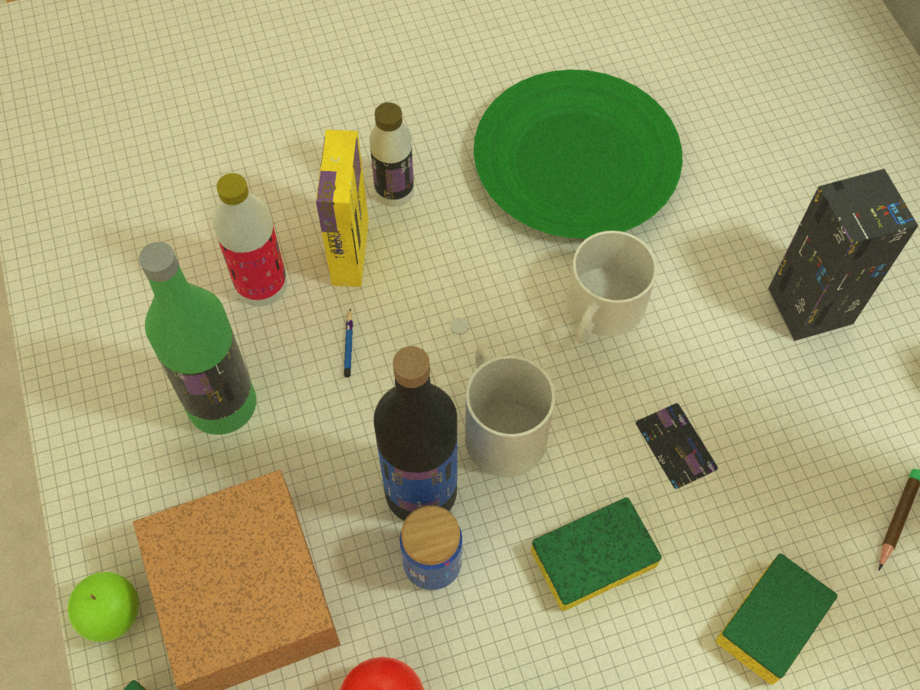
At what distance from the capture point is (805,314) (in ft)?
4.003

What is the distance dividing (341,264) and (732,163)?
0.500 metres

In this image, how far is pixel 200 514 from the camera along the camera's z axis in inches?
42.85

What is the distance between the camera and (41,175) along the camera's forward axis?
1.365m

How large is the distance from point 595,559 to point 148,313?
49.4 cm

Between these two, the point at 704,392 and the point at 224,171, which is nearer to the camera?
the point at 704,392

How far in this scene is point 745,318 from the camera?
1.278 meters

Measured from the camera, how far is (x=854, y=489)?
3.885 ft

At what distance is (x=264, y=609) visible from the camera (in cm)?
104.7

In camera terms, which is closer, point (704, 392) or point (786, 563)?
point (786, 563)

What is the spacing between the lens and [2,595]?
6.164ft

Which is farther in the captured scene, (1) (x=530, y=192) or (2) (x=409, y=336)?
(1) (x=530, y=192)

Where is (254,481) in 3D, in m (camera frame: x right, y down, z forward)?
(-0.201, 0.134, 1.104)

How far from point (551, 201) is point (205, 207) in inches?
16.31

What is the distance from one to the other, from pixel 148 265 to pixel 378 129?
1.229 feet

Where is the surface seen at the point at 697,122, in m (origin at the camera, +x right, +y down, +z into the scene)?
(0.297, -0.278, 1.406)

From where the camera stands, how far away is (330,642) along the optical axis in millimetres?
1083
